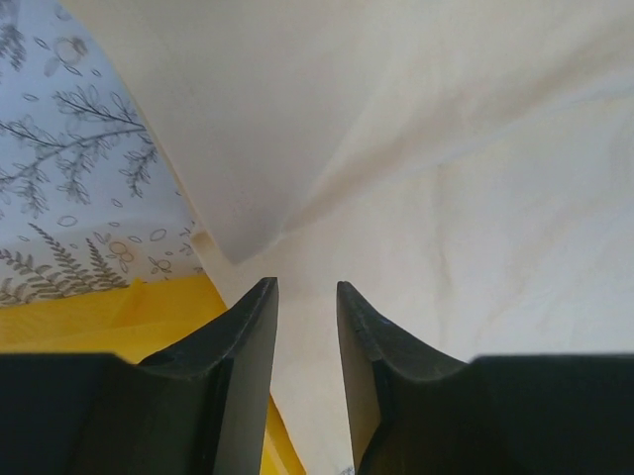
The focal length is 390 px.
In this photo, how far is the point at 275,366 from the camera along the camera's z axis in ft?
0.825

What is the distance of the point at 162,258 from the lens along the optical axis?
8.05 inches

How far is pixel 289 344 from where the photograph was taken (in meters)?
0.238

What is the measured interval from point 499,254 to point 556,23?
0.337ft

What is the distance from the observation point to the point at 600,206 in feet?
0.582

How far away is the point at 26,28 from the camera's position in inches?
5.68

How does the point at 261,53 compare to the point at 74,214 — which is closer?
the point at 261,53

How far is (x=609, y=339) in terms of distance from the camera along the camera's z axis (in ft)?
0.750

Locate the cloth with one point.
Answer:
(446,178)

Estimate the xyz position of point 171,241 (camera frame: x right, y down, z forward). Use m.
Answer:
(-0.070, 0.000, 0.198)

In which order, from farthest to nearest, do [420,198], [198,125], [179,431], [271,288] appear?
[420,198]
[198,125]
[271,288]
[179,431]

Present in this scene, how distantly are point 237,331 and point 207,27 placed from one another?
11.1cm

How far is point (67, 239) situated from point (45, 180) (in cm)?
3.4

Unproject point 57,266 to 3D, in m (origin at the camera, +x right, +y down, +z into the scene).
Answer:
(-0.137, 0.014, 0.210)

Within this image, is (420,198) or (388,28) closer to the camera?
(388,28)

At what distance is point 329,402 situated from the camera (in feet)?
0.884

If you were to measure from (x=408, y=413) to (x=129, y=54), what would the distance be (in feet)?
0.507

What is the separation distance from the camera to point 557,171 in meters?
0.169
